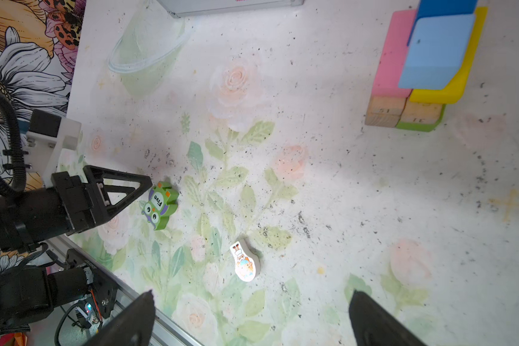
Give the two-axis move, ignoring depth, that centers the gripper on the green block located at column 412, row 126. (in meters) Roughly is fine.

right: 0.16 and up: 0.05

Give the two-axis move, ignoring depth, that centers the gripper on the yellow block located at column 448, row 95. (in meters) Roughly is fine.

right: 0.15 and up: 0.08

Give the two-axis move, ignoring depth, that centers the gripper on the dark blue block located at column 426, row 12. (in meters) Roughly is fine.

right: 0.12 and up: 0.13

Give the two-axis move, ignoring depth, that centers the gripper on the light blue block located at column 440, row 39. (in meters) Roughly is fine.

right: 0.12 and up: 0.11

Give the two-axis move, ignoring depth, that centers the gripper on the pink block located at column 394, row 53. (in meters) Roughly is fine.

right: 0.12 and up: 0.11

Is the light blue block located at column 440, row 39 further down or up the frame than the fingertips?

up

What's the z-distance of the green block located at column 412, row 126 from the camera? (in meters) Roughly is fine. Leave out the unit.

0.19

